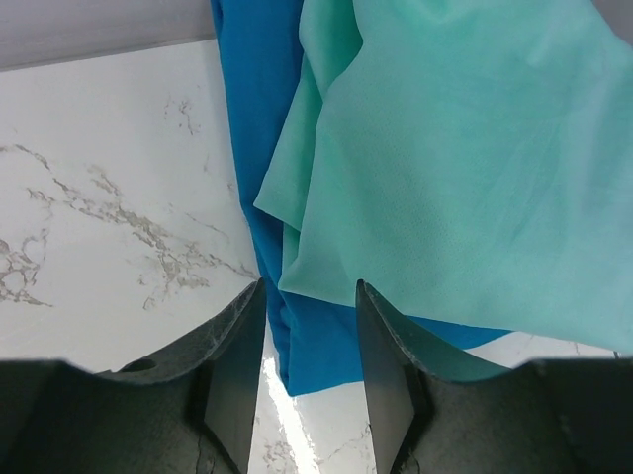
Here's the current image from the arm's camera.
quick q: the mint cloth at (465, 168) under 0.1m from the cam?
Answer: no
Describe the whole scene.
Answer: A piece of mint-green fabric lies partly over a darker blue piece on a white surface with grey marbled veins. The two dark fingers of a gripper reach in from the bottom of the view, close to the edges of the fabric.
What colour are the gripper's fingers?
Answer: The gripper's fingers are black.
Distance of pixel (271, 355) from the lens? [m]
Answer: 0.208m
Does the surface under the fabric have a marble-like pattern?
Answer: Yes, the pale surface has grey, marble-like veins.
